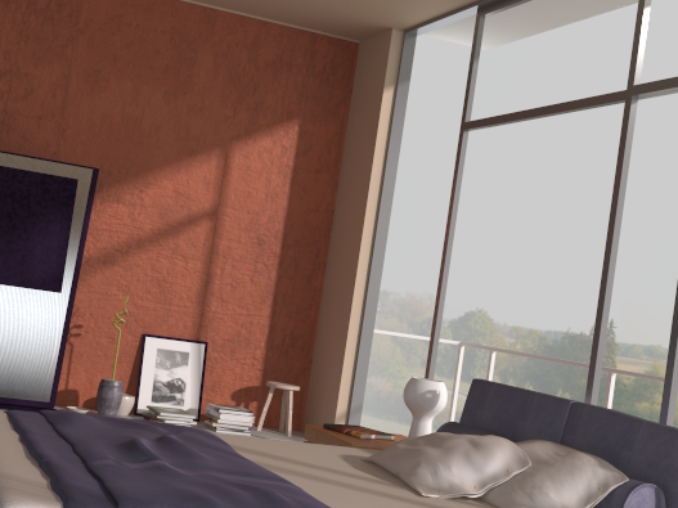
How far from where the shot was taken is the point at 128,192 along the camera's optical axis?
7762 mm

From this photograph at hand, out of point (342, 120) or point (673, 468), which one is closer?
point (673, 468)

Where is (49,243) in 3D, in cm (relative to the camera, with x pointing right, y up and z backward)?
(-183, 7, -715)

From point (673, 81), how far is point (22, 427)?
123 inches

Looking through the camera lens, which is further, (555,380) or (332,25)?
(555,380)

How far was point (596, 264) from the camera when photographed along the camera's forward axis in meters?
24.0

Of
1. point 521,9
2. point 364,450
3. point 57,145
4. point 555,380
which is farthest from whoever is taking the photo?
point 555,380

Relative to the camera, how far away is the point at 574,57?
80.3ft

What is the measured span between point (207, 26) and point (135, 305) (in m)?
2.01

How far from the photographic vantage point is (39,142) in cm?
753

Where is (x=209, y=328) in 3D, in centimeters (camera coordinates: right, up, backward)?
(-91, -52, -799)

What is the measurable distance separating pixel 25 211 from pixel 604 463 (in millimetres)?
4287

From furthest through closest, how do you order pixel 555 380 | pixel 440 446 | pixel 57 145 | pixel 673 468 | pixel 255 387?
pixel 555 380
pixel 255 387
pixel 57 145
pixel 440 446
pixel 673 468

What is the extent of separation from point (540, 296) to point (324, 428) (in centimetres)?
1882

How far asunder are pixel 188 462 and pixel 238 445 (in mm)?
877

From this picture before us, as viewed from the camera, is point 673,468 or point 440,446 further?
point 440,446

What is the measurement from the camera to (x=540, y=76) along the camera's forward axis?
80.8 feet

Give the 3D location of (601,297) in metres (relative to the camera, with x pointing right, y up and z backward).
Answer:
(1.22, -0.20, -5.33)

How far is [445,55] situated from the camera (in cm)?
2529

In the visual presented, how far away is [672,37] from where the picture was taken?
23.9 meters

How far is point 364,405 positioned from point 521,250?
15.8 ft

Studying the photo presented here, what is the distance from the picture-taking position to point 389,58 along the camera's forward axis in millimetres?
7851

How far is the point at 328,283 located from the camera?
27.0 ft
